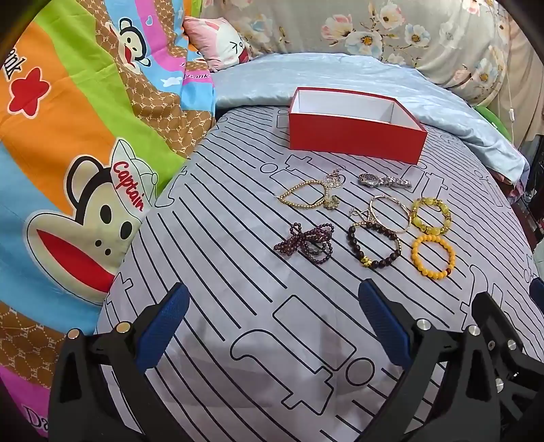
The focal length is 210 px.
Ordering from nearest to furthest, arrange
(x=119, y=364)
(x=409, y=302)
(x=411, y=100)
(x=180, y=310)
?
1. (x=119, y=364)
2. (x=180, y=310)
3. (x=409, y=302)
4. (x=411, y=100)

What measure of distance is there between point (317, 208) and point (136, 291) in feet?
0.756

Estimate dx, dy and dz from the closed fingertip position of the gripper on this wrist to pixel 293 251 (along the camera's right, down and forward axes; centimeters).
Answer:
(2.2, -0.4, 7.8)

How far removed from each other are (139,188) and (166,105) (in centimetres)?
24.2

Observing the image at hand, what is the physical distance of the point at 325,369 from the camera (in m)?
0.133

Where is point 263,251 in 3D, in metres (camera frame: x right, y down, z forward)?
(-0.009, 0.031, 0.214)

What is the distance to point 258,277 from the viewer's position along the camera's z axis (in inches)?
7.68

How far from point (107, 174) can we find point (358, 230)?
31.9 centimetres

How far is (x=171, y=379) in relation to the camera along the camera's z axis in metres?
0.127

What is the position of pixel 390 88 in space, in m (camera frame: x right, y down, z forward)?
(0.398, -0.444, 0.516)

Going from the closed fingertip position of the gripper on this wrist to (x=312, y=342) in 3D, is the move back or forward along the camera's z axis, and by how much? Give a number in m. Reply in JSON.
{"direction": "forward", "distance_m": 0.020}

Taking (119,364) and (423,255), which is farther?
(423,255)

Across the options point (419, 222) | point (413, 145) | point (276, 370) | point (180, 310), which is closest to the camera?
point (180, 310)

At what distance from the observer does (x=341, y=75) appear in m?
0.593

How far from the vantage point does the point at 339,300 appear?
0.567 feet

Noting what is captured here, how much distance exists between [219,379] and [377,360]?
133mm

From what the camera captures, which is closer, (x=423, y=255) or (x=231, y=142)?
(x=423, y=255)

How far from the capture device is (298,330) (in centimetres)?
15.9

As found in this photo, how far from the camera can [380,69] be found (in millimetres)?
738

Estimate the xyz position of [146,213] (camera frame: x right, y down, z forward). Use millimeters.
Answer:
(-190, -11, 276)

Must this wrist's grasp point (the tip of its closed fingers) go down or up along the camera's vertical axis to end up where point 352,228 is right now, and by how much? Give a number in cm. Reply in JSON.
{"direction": "up", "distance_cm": 2.6}

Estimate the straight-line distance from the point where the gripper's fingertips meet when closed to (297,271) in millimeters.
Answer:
71

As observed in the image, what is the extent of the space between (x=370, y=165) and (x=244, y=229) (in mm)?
216

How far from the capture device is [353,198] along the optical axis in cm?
25.2

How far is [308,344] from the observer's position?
15.0cm

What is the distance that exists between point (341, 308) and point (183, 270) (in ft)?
0.529

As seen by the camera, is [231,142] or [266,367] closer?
[266,367]
